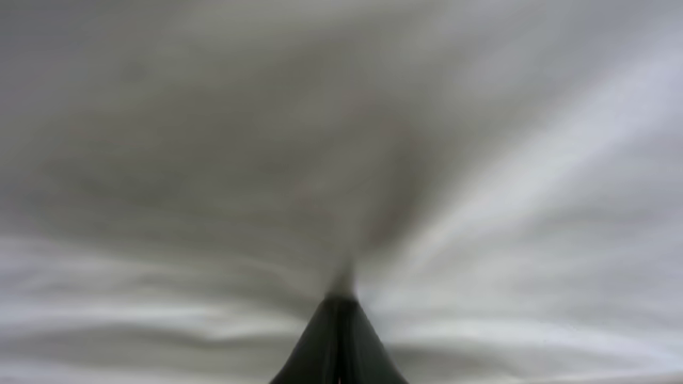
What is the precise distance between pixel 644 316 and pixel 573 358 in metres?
0.023

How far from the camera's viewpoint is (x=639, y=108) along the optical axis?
2.41 inches

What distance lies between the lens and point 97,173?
8.5 centimetres

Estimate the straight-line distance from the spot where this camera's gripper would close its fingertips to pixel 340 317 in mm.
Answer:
15

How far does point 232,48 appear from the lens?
0.214 ft

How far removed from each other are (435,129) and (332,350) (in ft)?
0.157

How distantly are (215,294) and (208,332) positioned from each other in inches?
0.79

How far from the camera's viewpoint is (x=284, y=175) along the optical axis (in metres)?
0.078

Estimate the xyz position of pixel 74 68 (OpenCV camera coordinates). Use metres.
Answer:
(-0.055, -0.026, 0.071)

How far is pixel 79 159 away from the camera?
8.4 centimetres

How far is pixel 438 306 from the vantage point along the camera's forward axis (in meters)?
0.094

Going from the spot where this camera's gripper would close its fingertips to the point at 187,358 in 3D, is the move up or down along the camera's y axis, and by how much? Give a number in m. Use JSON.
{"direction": "down", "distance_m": 0.027}

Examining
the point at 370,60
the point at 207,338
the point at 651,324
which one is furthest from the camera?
the point at 207,338

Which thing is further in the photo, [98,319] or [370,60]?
[98,319]

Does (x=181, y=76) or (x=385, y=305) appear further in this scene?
(x=385, y=305)

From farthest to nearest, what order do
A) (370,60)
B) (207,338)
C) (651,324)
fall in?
(207,338) → (651,324) → (370,60)

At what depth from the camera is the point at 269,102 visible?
70 millimetres

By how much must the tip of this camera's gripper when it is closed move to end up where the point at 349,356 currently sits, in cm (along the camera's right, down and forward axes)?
(0.2, -0.4, -3.1)

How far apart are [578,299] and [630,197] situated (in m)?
0.030

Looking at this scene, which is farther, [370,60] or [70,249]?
[70,249]

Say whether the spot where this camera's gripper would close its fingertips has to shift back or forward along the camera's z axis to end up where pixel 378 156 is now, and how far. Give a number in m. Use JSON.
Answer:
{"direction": "back", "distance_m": 0.022}

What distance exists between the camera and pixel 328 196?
0.080 meters

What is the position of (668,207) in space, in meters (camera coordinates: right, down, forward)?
(0.068, 0.003, 0.071)

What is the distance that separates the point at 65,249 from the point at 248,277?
2.21 inches

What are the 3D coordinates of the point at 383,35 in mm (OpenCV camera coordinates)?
(8, -27, 61)

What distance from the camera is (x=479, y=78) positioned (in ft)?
0.204

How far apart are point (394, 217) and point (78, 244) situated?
9.2 cm
